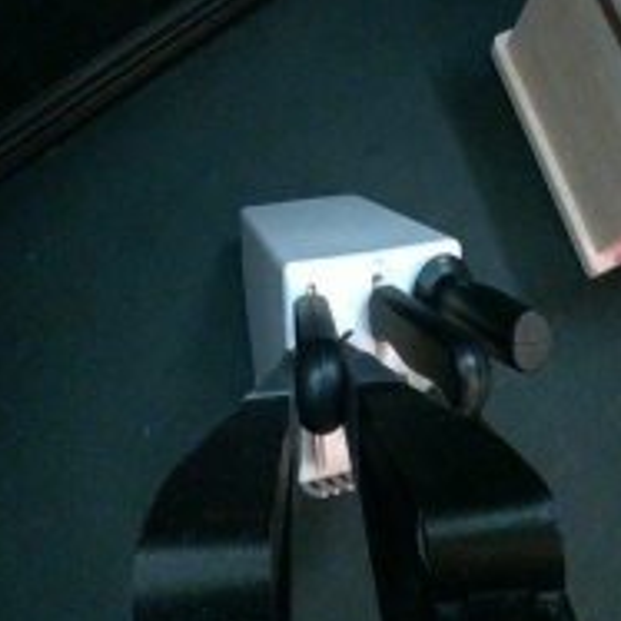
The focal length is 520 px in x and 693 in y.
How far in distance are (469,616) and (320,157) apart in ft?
0.961

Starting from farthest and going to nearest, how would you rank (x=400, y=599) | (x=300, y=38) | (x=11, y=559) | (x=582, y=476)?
1. (x=300, y=38)
2. (x=582, y=476)
3. (x=11, y=559)
4. (x=400, y=599)

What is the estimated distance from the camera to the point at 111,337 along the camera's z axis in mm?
305

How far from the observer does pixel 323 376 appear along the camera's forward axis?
126 mm

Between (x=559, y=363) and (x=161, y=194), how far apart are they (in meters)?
0.266

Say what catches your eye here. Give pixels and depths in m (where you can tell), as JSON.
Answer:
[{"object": "cleaver", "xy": [323, 366], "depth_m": 0.127}, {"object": "single white knife block", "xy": [310, 247]}]

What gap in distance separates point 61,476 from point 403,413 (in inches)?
9.74

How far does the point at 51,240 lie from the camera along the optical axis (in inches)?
12.34

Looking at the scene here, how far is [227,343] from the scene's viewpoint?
311 millimetres

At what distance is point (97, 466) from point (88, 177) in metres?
0.136

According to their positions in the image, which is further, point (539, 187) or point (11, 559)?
point (539, 187)

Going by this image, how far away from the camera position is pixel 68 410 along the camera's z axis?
29.3 centimetres

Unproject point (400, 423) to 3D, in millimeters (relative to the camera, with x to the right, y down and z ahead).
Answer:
(17, 16, 98)

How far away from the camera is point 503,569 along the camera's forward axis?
0.239 ft

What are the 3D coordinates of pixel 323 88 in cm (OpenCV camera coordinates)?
(0.9, -11.6, 35.6)

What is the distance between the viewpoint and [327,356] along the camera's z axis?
0.128 m

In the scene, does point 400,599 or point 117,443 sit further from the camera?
point 117,443

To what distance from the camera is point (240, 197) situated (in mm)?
332
